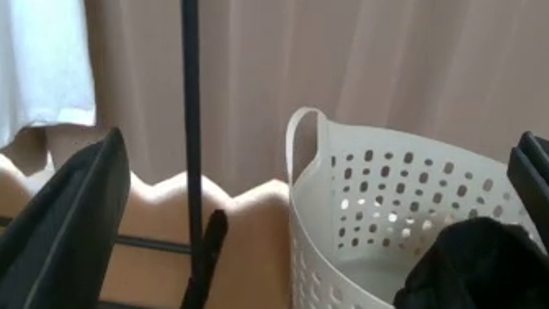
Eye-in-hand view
Comparing point (x=373, y=110) and point (x=468, y=252), the smaller distance from the camera belongs to point (x=468, y=252).
The estimated depth of point (x=340, y=197) from the camera is 97 centimeters.
The nearer to the camera, of point (x=280, y=206) and point (x=92, y=17), is point (x=92, y=17).
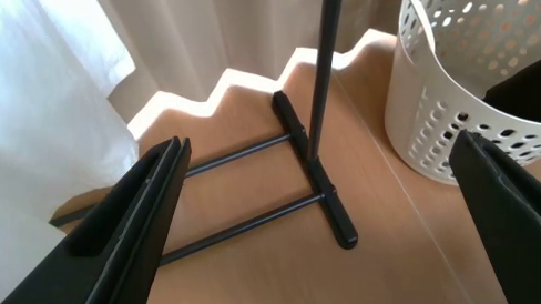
Comparing point (x=145, y=119) and point (x=313, y=221), the smaller distance from the camera belongs to point (x=313, y=221).
The estimated depth of point (x=420, y=18) from the camera is 51 centimeters.
The nearer to the camera, of point (x=346, y=125) and point (x=13, y=6), is point (x=13, y=6).
